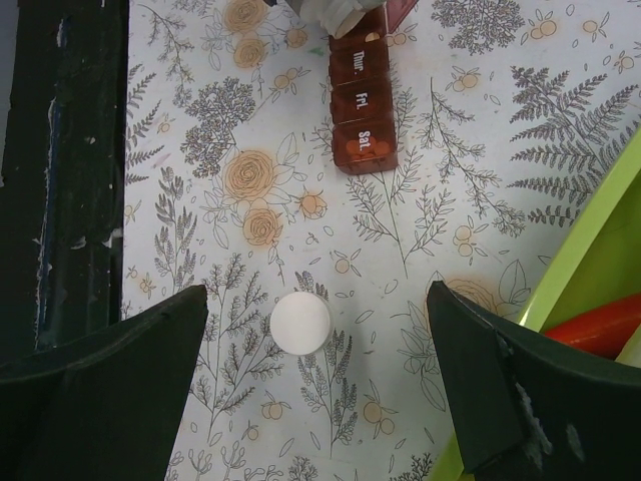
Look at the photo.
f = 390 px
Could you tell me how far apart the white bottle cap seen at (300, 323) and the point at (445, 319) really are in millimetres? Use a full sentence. The Euclidean distance from the white bottle cap seen at (300, 323) to the point at (445, 319) measures 124 mm.
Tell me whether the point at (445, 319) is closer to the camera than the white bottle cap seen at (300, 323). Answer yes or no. yes
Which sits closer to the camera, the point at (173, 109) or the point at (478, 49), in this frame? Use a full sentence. Comparing the point at (173, 109) with the point at (478, 49), the nearer to the camera is the point at (478, 49).
